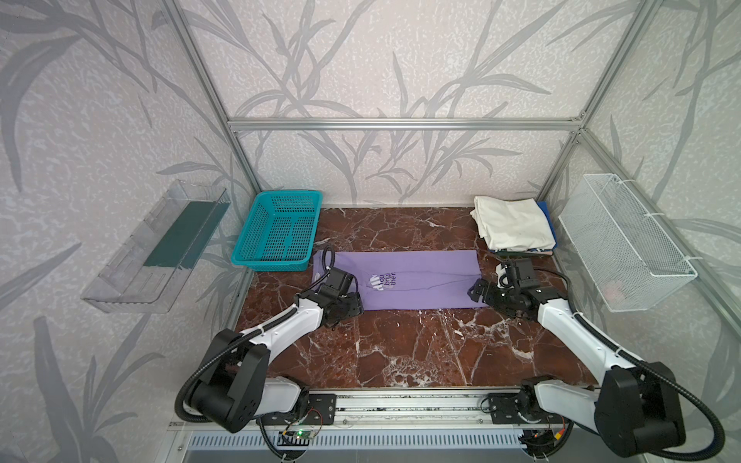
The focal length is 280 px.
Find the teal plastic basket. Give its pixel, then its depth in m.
(279, 234), 1.143 m
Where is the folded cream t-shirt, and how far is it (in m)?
(520, 224), 1.061 m
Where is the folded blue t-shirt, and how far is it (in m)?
(543, 205), 1.203 m
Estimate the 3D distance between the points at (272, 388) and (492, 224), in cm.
85.4
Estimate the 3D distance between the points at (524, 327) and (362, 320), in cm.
51.7
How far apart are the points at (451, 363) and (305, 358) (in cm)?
43.0
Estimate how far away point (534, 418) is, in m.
0.695
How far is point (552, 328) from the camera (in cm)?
56.8
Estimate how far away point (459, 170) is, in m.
1.156
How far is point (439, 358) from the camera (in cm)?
84.0
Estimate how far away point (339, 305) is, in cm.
68.9
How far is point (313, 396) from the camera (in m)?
0.766
